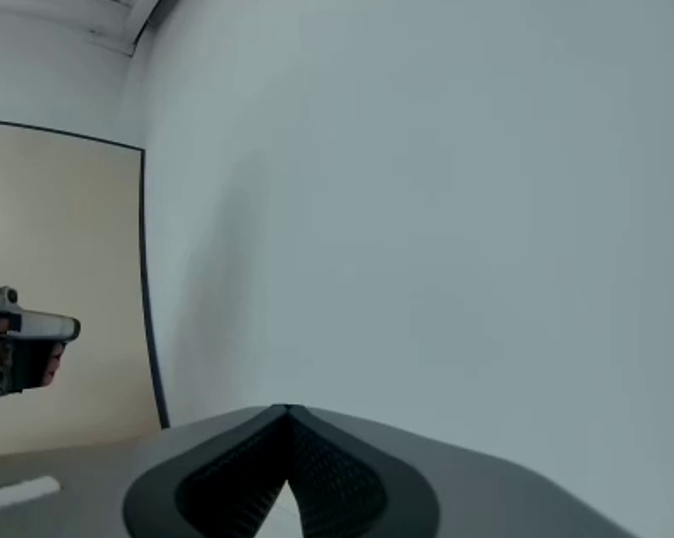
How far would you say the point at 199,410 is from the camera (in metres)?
0.485

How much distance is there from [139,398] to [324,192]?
0.755m

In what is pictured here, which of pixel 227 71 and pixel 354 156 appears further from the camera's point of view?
pixel 227 71

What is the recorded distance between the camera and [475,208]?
0.756 feet

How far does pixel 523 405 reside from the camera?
0.642 feet

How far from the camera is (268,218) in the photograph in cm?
37.8

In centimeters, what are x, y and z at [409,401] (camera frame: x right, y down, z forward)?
(7.8, 13.7, 25.3)

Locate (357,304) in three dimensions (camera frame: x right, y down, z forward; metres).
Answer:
(0.024, 0.039, 0.293)

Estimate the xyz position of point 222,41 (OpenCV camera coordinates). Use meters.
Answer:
(-0.274, -0.601, 0.510)

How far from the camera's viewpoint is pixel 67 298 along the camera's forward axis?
0.476 m

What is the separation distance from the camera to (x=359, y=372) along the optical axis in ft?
0.941

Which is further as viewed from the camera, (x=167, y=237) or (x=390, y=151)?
(x=167, y=237)

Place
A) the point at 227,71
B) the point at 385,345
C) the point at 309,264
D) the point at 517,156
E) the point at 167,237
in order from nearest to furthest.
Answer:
the point at 517,156
the point at 385,345
the point at 309,264
the point at 227,71
the point at 167,237

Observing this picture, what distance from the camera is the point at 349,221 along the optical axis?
0.304 meters

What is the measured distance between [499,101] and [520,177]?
7.9cm

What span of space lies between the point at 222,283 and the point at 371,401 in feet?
1.063

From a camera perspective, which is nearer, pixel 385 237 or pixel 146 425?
pixel 385 237

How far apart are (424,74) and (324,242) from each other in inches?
9.03

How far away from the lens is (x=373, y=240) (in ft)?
0.939

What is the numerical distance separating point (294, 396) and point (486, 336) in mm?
255

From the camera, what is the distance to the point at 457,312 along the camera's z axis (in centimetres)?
23.6

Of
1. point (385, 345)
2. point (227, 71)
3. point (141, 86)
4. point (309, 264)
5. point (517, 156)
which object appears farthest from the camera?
point (141, 86)

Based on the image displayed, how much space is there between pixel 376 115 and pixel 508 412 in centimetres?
33.7
